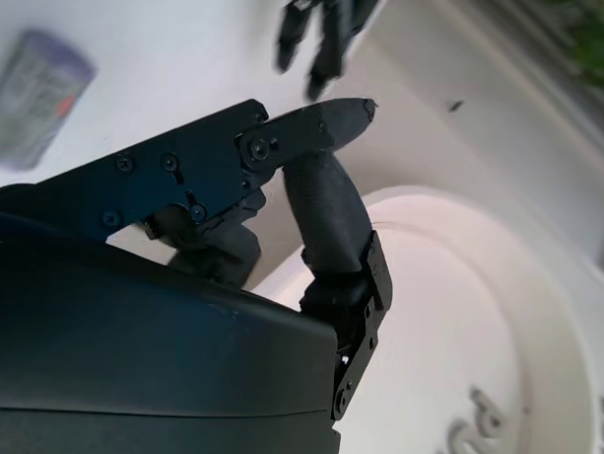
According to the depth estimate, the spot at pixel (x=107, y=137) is 45.3 cm from the camera.
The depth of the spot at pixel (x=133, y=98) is 43.0 cm.
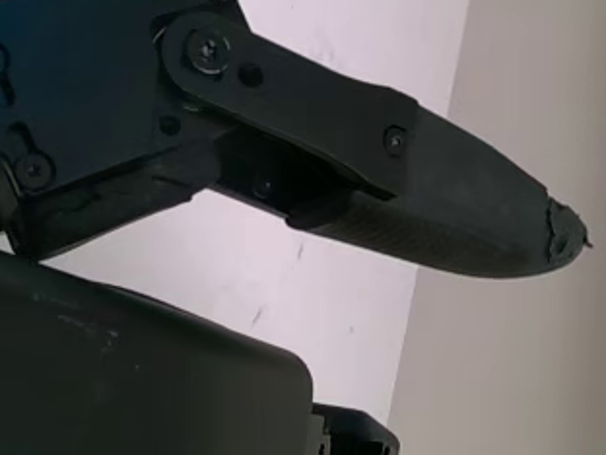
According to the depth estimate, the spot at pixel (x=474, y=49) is 62.4 cm from the camera.
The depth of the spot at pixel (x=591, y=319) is 53.7 cm.
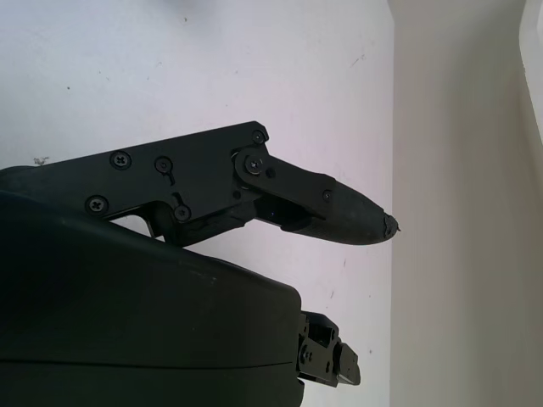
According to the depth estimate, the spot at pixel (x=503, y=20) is 62.3 cm from the camera.
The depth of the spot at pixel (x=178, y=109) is 21.4 cm.
